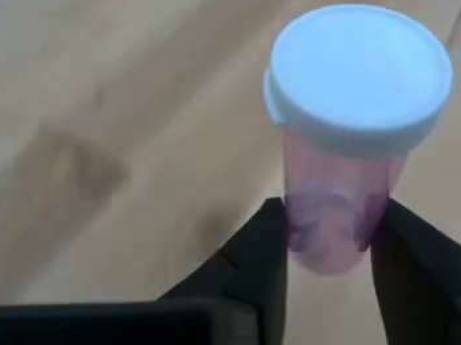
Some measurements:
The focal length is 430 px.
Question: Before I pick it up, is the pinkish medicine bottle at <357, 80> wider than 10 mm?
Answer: yes

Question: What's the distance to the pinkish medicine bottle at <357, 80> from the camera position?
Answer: 6 cm

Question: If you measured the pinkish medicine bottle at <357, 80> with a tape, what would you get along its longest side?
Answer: 4 cm

